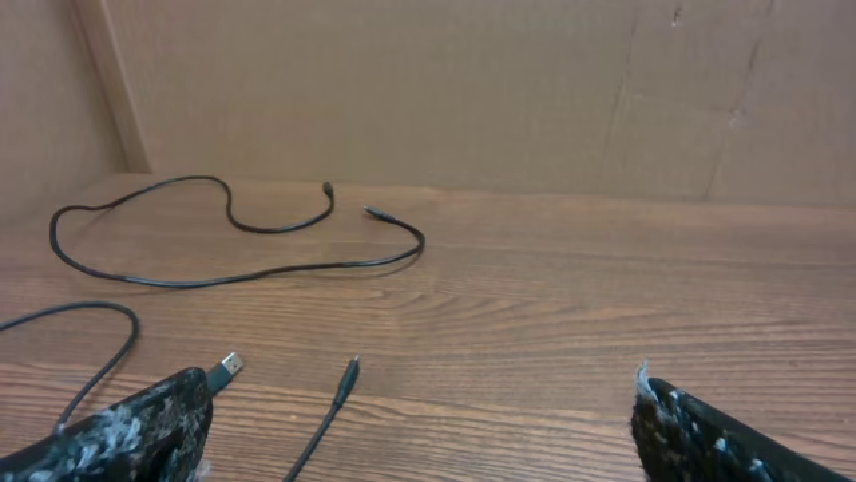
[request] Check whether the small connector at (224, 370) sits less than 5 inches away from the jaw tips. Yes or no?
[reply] no
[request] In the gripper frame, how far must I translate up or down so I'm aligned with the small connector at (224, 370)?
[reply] down 5.8 inches
